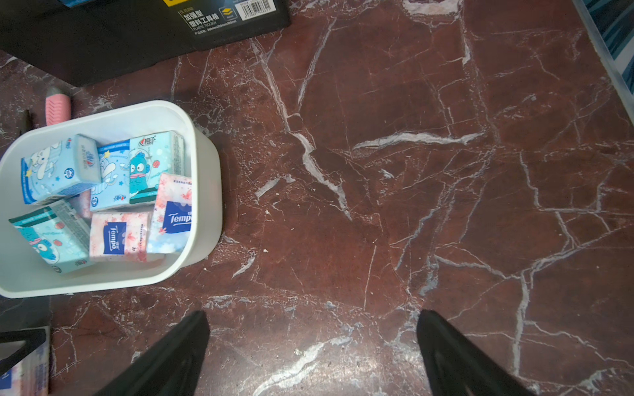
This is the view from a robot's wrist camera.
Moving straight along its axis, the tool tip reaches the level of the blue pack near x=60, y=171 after 157 mm.
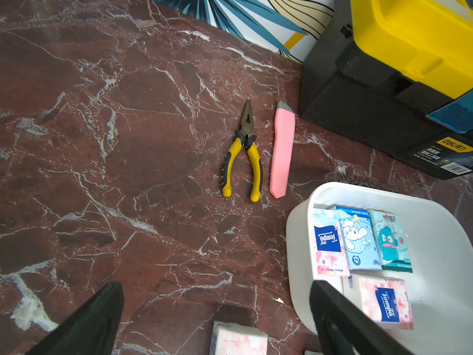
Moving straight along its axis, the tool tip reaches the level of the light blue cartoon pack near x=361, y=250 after 123 mm.
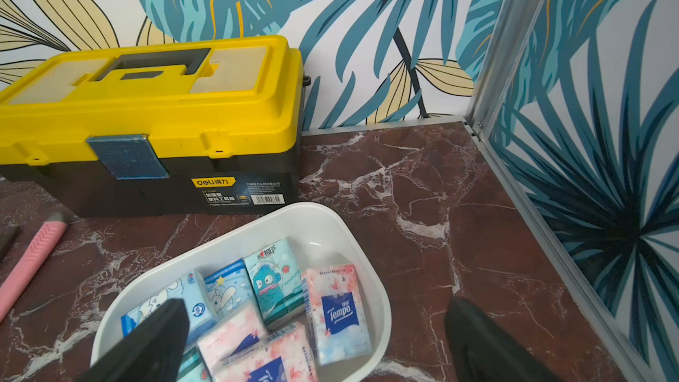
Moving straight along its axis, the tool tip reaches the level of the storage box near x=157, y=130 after 196 mm.
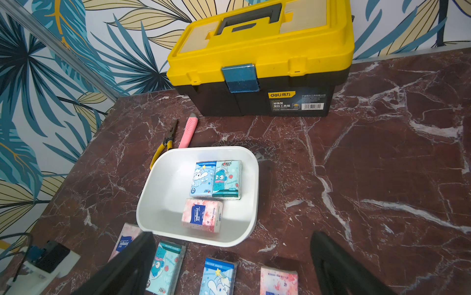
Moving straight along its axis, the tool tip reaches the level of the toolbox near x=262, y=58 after 256 mm.
